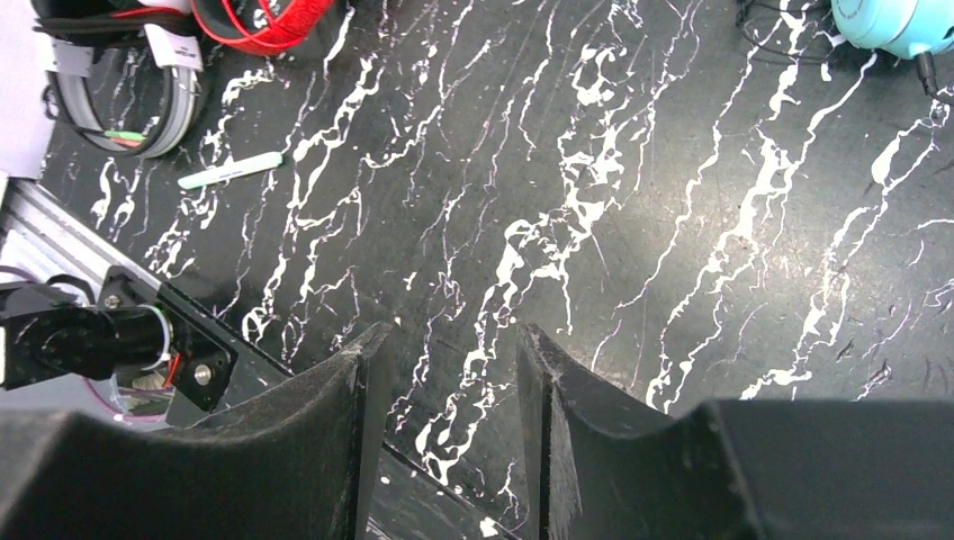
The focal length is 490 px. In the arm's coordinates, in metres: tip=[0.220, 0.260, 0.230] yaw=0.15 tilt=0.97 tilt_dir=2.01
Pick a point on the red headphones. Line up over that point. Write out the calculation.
Red headphones: at (263, 42)
Going straight down, the gripper lands at: (581, 309)
Error right in the image ≈ -0.249 m
Error up in the image ≈ 0.223 m
Image right, in the arm's axes = (cos(yaw), sin(yaw)) = (cos(0.15), sin(0.15)) = (0.989, 0.149)
Image up, in the arm's axes = (-sin(yaw), cos(yaw)) = (-0.149, 0.989)
Move = error right * image right + error up * image up = -0.249 * (0.989, 0.149) + 0.223 * (-0.149, 0.989) = (-0.279, 0.183) m
New position = tip + move = (0.220, 0.260) + (-0.279, 0.183) = (-0.059, 0.443) m
Length of the move = sqrt((-0.279)^2 + 0.183^2) = 0.334 m
Lined up already (within 0.02 m)? 0.334 >= 0.02, so no
